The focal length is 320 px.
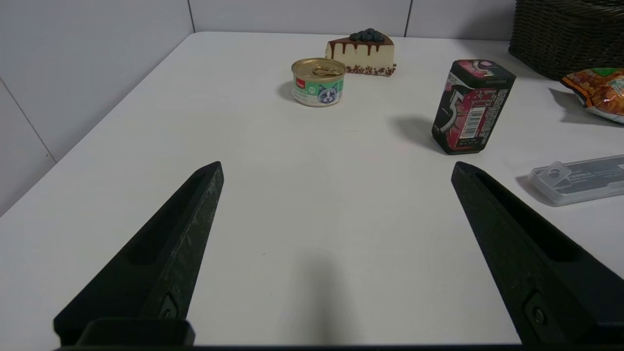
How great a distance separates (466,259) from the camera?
0.730 ft

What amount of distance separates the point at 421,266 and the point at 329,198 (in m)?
0.090

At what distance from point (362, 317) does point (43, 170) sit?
12.30 inches

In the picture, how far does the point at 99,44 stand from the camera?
0.354 m

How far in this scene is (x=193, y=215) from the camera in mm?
91

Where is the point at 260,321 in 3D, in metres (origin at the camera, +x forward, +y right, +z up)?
(0.189, -0.029, -0.089)

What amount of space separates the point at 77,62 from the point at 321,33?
0.413 meters

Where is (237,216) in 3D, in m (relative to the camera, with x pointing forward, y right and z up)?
(0.251, -0.057, -0.034)

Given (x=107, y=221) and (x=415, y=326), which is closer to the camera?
(x=415, y=326)

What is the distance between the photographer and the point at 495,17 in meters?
0.572

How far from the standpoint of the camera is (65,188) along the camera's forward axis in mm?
270

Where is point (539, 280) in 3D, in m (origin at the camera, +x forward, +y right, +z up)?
(0.075, 0.055, -0.026)

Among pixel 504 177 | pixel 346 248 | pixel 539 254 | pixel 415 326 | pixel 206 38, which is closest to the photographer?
pixel 539 254

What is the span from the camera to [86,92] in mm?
339

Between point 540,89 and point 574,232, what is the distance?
27.1 centimetres

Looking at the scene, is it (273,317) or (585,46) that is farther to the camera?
(585,46)

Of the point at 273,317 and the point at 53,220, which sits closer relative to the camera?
the point at 273,317

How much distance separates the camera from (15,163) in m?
0.264

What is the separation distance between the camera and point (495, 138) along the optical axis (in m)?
0.336

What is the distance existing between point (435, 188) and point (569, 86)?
271 mm

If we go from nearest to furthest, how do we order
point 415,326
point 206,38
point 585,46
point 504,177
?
point 415,326
point 504,177
point 585,46
point 206,38

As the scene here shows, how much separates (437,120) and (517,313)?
26.4 cm

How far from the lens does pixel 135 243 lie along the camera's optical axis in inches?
3.12
